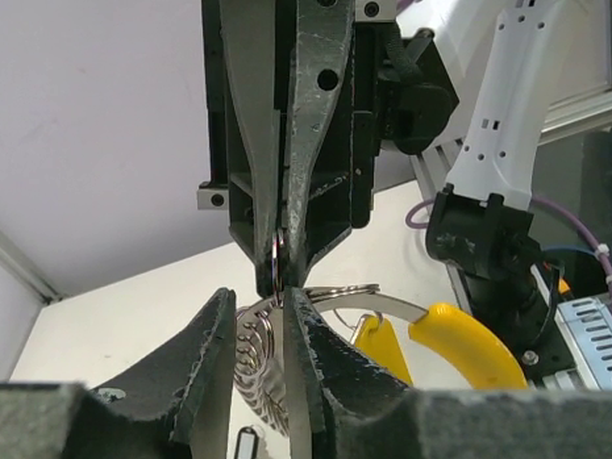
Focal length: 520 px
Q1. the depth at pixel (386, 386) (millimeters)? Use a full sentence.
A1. The range from the camera to pixel (386, 386) is 80 mm.

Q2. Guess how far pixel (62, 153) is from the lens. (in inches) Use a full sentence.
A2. Seen from the camera, pixel (62, 153) lies at a depth of 30.2 in.

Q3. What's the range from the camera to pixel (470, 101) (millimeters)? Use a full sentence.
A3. In this image, the depth of pixel (470, 101) is roughly 760 mm.

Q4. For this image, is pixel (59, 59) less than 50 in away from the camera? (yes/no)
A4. yes

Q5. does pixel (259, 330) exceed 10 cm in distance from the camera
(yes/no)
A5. yes

